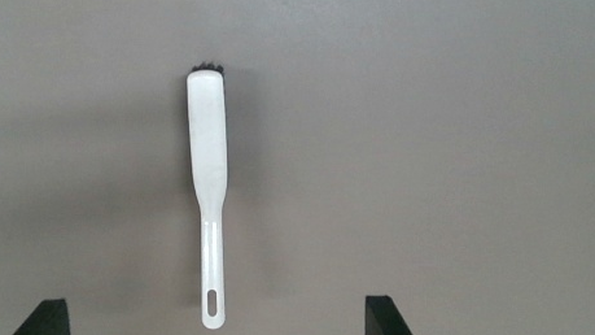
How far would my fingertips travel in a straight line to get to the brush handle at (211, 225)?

About 40.7 centimetres.

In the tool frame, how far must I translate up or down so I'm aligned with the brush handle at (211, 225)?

10.2 centimetres down.

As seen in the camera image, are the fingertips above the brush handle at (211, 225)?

No.

